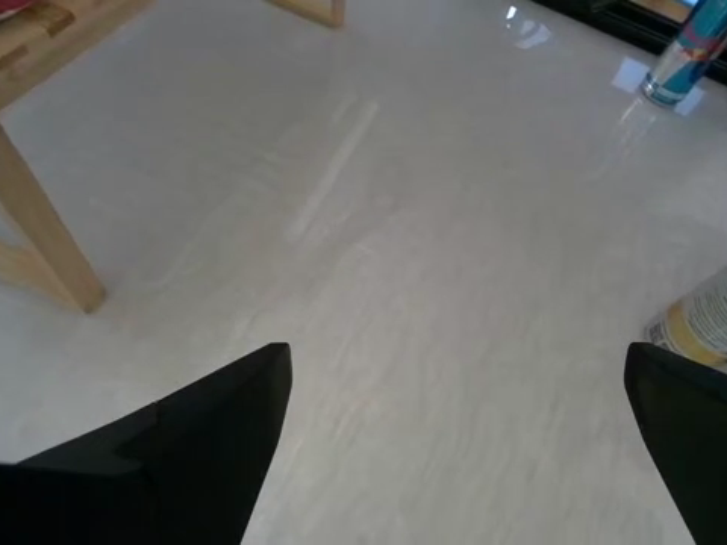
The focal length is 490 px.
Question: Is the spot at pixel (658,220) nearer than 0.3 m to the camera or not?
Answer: no

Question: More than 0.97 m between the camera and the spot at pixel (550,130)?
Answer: no

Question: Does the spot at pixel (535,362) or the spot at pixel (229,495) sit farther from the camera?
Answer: The spot at pixel (535,362) is more distant.

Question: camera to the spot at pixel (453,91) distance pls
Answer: That's 0.498 m.

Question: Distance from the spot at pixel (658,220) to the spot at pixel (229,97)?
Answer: Estimated: 0.413 m.

